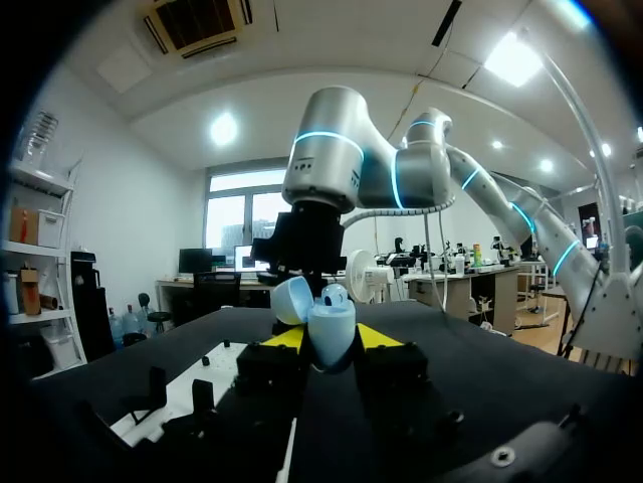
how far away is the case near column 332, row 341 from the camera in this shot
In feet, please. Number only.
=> 0.3
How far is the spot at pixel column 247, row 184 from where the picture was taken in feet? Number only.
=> 9.9
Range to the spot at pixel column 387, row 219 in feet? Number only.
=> 9.3
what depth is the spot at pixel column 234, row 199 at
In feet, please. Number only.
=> 9.9
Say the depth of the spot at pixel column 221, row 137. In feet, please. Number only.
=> 6.8
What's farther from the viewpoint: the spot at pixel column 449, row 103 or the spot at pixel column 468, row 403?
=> spot at pixel column 449, row 103
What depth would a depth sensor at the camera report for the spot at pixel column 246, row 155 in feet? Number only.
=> 8.7
